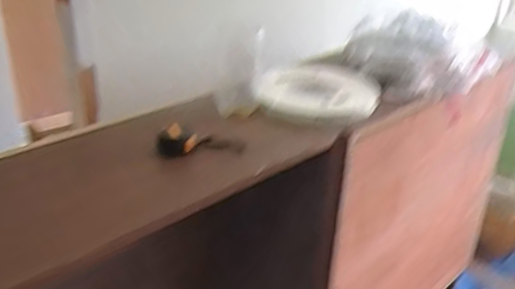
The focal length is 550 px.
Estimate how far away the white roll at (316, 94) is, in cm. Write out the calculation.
Opposite edges: (253, 94), (380, 94)
Actual size ≈ 27.9 cm
Size in pixels = 380 - 253 = 127 px
Distance from the camera = focal length * actual size / size in pixels = 550 * 27.9 / 127 = 120.8 cm
